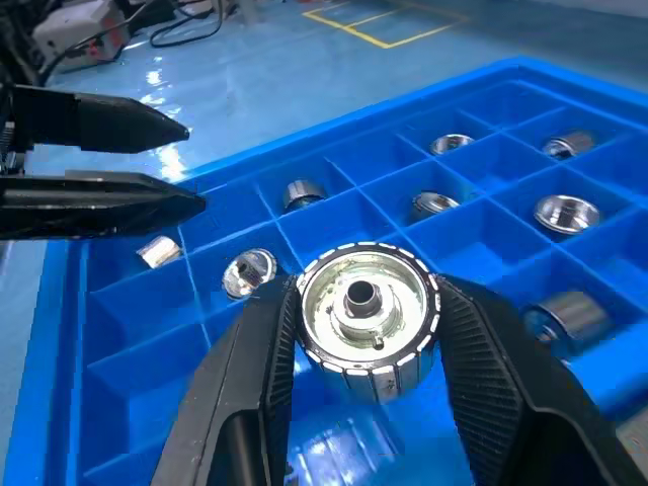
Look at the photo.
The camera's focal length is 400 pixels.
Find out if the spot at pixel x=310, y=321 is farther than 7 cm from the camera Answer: Yes
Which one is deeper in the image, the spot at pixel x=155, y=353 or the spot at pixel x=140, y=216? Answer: The spot at pixel x=155, y=353
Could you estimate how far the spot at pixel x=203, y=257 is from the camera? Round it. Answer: 23 cm
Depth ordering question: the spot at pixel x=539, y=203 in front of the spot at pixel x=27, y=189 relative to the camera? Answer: No
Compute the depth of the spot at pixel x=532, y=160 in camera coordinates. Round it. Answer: 24 cm
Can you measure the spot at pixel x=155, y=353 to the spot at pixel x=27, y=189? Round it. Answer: 9 cm
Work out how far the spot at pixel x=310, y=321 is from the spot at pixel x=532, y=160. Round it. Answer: 21 cm
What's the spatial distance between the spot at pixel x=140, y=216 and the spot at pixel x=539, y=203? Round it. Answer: 20 cm
